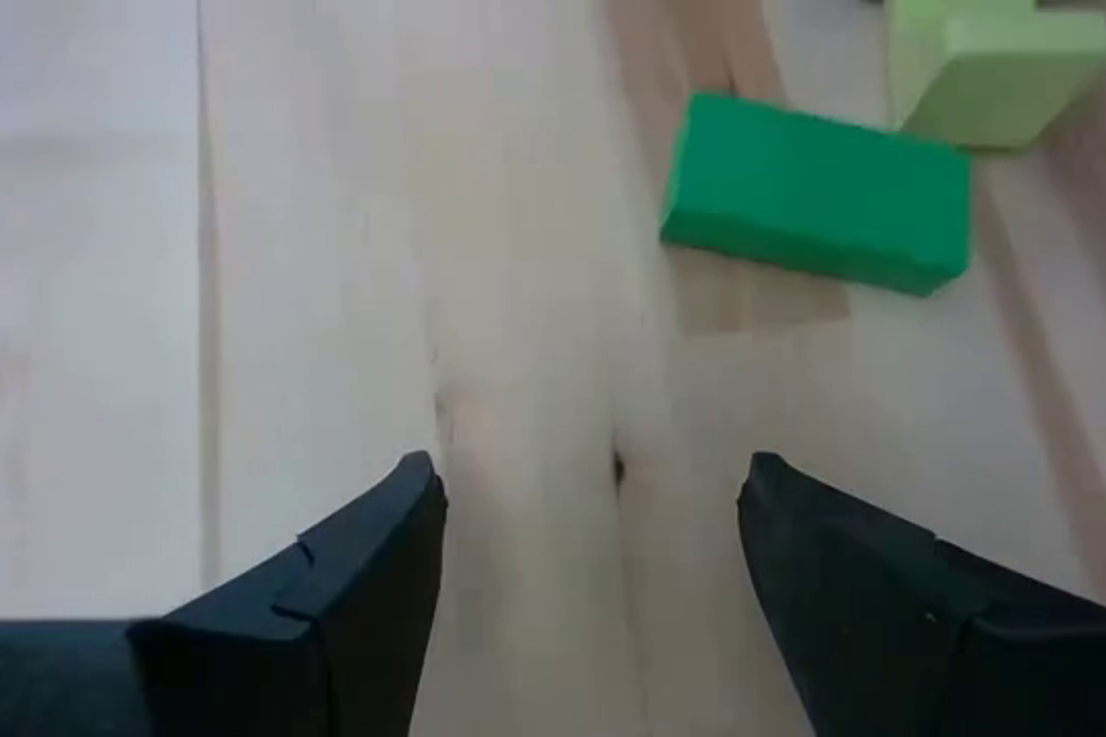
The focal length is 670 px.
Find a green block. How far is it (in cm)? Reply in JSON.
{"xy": [805, 193], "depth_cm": 13.5}
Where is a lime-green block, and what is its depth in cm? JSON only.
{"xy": [994, 68], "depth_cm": 13.7}
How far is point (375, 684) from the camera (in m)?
0.07
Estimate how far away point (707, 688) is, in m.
0.12
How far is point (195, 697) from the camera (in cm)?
4.0
